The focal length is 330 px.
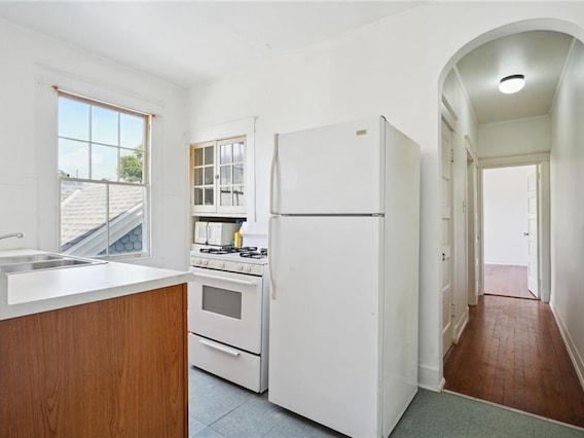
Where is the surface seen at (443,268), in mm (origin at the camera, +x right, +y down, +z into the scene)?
(1321, 434, 2779)

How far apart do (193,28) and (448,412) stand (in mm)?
3282

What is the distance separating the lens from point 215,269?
2509mm

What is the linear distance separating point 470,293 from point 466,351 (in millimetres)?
1786

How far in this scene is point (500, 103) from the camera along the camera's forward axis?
4.02m

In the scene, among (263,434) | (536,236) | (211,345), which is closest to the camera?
(263,434)

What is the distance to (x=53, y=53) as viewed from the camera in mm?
2863

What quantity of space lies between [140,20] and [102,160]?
4.53 feet

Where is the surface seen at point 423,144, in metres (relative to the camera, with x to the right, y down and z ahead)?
(0.94, -0.53, 2.29)

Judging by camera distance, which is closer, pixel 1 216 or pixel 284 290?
pixel 284 290

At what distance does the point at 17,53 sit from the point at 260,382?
3.14 m

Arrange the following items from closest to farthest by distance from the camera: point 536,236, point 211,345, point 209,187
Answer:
point 211,345 < point 209,187 < point 536,236

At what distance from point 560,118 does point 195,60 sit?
3.89 m

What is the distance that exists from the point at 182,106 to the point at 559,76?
4.11 meters

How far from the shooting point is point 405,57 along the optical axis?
2352mm

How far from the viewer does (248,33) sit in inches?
106

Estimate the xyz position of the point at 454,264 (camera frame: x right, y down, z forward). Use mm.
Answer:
(1629, 457, 3184)

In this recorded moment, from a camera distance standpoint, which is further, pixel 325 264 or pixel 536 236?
pixel 536 236

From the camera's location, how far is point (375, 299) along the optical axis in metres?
1.65

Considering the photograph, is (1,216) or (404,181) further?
(1,216)

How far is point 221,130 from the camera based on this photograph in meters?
3.53

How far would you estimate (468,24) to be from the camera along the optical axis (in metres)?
2.11

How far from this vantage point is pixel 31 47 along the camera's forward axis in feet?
8.98
